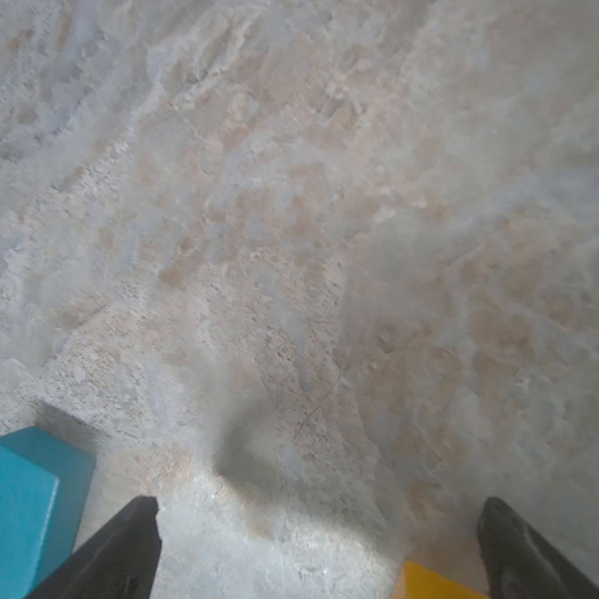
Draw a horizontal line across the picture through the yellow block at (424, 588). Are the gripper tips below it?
no
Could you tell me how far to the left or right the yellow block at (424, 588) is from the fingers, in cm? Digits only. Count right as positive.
3.0
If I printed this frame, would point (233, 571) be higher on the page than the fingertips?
no
